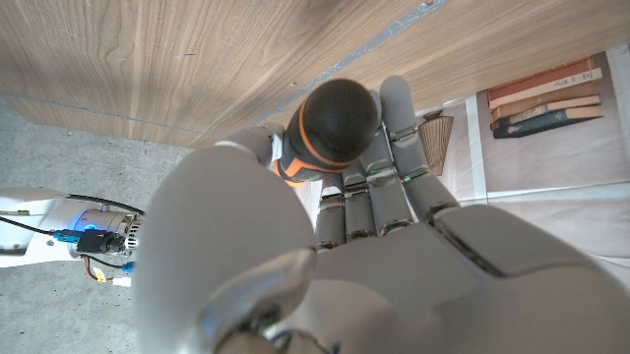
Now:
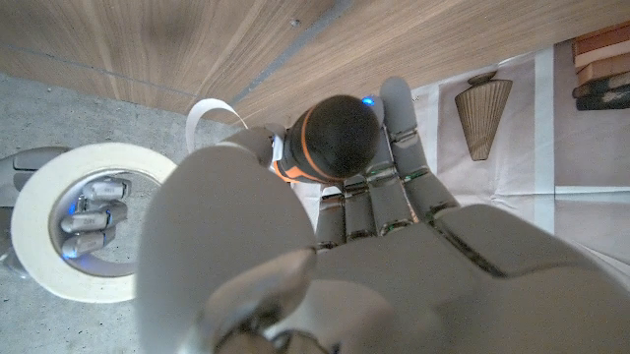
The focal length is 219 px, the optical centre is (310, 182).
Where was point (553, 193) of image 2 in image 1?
[486, 197]
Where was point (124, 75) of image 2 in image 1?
[144, 120]
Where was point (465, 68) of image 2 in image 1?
[420, 107]
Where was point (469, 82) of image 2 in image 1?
[424, 117]
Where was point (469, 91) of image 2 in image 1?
[425, 124]
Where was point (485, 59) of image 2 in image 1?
[433, 102]
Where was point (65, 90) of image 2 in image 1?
[83, 133]
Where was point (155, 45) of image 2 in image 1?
[179, 100]
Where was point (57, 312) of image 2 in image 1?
[70, 341]
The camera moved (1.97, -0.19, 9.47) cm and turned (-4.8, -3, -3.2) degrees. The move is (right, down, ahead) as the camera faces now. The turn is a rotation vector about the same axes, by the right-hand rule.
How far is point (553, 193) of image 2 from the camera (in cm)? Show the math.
In image 1: (486, 197)
Lens distortion: small
Corrected for the turn = (486, 197) rotated by (4.8, 3, 3.2) degrees = (504, 189)
Disparity in x = 504 - 553 = -49 px
Pixels from centre = 504 - 310 = 194 px
Depth = (focal length * move right - pixels from centre * move ahead) / disparity = (219 * 1.97 - 194 * 9.47) / (-49) = (431.43 - 1837.18) / (-49) = -1405.75 / (-49) = 28.7 cm
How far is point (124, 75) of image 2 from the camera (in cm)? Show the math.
In image 1: (144, 120)
Lens distortion: small, but non-square pixels can throw off triangulation
Depth by eye ≈ 49.6 cm
